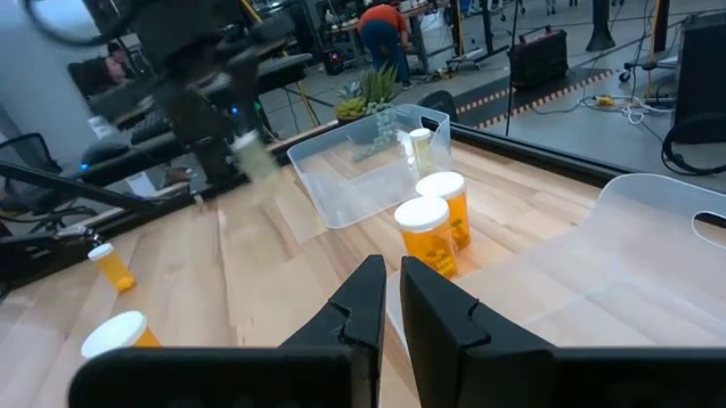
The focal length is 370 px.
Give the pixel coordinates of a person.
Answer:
(381, 31)

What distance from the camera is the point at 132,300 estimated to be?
437 mm

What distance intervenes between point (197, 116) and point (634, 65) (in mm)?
3342

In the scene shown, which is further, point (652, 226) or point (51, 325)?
point (51, 325)

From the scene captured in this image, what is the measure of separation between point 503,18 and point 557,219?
4.891m

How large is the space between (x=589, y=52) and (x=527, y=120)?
1.479 meters

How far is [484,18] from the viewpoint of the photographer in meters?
4.383

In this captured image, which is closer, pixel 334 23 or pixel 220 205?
pixel 220 205

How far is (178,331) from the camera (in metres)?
0.362

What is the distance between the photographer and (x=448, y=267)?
0.319 meters

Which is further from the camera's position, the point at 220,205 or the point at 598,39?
the point at 598,39

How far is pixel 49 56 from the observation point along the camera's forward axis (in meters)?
3.841

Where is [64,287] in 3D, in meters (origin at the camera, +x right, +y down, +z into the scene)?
(-0.428, 0.120, 0.521)

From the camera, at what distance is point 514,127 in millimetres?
2733

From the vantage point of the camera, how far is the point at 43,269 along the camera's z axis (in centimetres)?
56.6

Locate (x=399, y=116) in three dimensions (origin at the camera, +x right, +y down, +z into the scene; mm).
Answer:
(57, -137, 583)

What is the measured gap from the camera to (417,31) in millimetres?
4161

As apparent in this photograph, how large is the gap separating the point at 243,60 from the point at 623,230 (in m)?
0.336
